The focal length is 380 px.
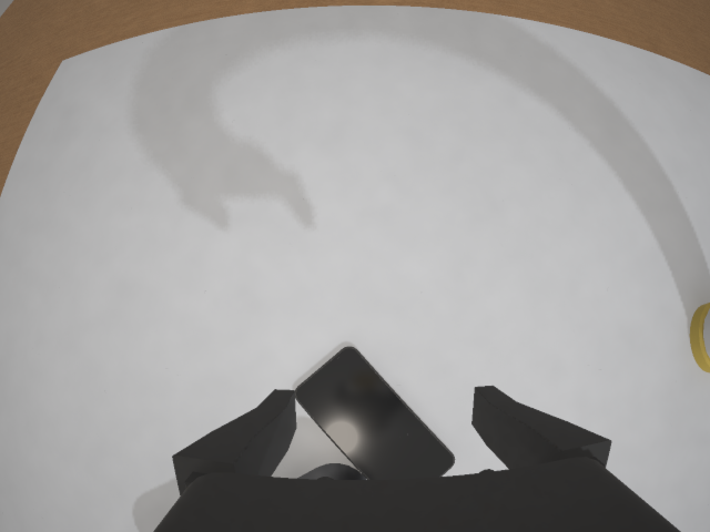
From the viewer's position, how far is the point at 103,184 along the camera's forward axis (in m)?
0.405

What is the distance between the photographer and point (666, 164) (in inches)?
15.62

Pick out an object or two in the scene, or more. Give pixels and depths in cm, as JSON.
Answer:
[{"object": "phone", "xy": [371, 421], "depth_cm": 31.1}]

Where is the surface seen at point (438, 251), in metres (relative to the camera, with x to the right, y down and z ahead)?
(0.083, -0.015, 0.365)

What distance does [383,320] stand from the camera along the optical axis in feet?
1.136

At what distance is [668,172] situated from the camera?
0.393 meters

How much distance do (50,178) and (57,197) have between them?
0.047 m

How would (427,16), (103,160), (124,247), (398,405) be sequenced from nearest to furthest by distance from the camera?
(398,405), (124,247), (103,160), (427,16)

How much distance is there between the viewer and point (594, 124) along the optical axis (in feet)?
1.360

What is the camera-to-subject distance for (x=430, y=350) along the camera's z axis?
336mm

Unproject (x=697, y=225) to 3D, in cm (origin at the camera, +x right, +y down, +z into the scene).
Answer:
(47.7, -5.6, 36.8)

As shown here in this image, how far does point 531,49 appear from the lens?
1.503 ft

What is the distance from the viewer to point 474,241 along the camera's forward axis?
14.47 inches

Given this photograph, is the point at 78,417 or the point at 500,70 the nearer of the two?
the point at 78,417

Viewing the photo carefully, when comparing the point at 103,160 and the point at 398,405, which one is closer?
the point at 398,405

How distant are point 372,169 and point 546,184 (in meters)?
0.202

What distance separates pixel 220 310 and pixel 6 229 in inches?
16.16

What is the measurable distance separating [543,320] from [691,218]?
0.306m
